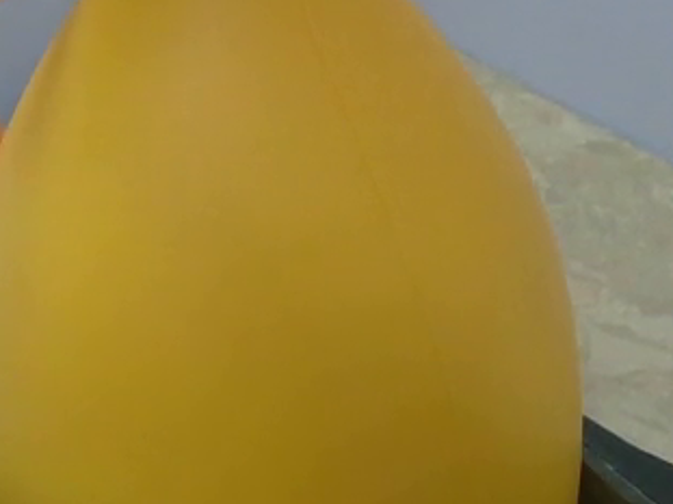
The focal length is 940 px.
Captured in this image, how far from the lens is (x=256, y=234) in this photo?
7.1cm

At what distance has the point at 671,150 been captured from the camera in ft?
1.66

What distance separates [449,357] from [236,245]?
19mm

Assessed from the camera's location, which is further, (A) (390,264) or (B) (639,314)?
(B) (639,314)

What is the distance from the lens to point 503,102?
0.56 metres

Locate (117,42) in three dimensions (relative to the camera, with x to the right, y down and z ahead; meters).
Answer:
(-0.017, -0.017, 0.072)

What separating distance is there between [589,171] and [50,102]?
46.4 centimetres

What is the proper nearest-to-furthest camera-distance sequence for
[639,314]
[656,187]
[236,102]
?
1. [236,102]
2. [639,314]
3. [656,187]

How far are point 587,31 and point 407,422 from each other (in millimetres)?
471

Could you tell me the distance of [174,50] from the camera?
2.78 inches

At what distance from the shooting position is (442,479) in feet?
0.26

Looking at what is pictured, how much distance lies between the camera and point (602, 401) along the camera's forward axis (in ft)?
1.36

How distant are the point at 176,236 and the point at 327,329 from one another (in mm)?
14

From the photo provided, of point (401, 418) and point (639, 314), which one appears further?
point (639, 314)

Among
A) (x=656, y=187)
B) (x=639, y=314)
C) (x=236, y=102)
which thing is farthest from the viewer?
(x=656, y=187)

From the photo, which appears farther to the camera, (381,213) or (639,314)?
(639,314)

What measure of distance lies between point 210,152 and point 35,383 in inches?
0.96

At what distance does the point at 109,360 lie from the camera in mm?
73

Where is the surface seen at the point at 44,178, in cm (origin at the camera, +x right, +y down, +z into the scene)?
(-2.4, -0.6, 7.5)

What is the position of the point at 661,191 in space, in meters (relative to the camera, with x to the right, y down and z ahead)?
(0.168, -0.032, 0.497)

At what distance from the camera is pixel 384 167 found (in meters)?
0.07

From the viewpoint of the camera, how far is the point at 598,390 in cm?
41.9
